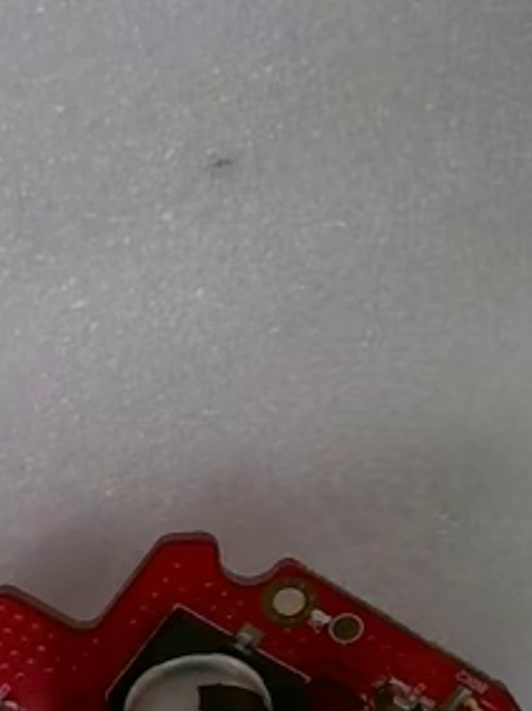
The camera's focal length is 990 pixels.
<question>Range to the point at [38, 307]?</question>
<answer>10.7 cm</answer>
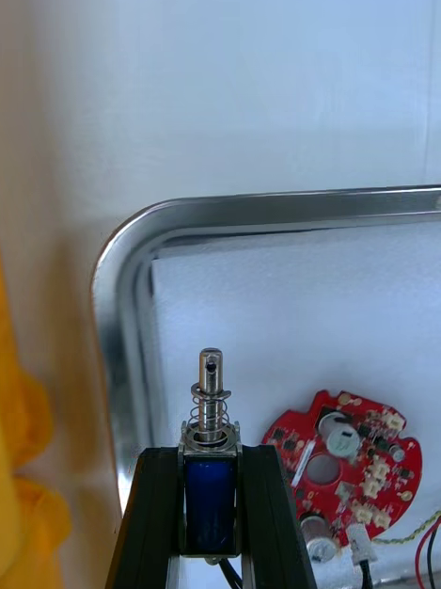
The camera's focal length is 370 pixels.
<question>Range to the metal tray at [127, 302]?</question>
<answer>15.2 cm</answer>
